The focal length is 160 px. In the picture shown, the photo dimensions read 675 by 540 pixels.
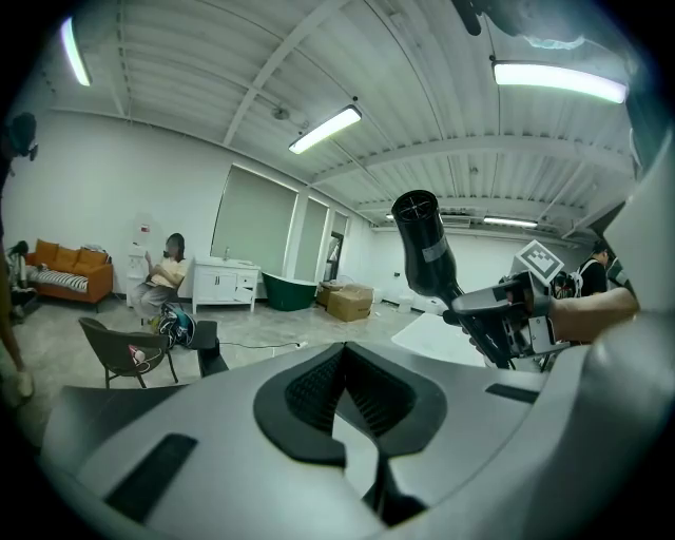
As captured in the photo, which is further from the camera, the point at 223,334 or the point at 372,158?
the point at 372,158

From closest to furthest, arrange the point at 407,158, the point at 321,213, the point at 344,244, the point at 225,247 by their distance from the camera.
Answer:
the point at 407,158 → the point at 225,247 → the point at 321,213 → the point at 344,244

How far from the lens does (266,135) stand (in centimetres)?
195.2

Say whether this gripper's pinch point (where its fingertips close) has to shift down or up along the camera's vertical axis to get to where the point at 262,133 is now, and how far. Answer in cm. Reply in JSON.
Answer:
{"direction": "up", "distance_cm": 213.5}

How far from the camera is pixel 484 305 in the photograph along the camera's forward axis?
0.527ft

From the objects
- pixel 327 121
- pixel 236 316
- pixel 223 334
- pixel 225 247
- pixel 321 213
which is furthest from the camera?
pixel 321 213

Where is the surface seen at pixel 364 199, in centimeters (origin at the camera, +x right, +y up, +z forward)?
(64.7, 181.6, 411.1)

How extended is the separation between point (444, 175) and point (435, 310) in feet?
10.67

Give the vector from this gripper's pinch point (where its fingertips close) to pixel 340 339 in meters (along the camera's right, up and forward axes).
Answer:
(-0.015, -1.020, 2.107)

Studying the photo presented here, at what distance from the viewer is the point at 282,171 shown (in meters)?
2.74

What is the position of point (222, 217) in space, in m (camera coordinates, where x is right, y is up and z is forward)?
(-2.080, 0.855, 2.346)

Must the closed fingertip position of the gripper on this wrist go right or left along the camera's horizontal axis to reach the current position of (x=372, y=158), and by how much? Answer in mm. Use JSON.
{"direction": "right", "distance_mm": 509}

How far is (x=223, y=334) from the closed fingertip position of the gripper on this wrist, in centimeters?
217.4

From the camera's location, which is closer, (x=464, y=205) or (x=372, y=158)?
(x=372, y=158)

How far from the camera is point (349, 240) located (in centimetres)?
482.1

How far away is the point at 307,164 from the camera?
2.79 meters

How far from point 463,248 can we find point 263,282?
4.96m

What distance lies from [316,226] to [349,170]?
1.75 metres

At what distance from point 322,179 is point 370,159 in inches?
45.88

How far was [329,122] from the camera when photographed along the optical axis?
1.35 meters

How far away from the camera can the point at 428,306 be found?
394.0 cm

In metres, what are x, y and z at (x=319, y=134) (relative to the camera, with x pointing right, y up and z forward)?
(-0.256, 1.569, 1.557)

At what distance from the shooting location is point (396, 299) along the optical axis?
4.97 m

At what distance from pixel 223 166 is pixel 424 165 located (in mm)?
3435

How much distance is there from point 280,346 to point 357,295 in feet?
6.13

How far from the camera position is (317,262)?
4184 mm
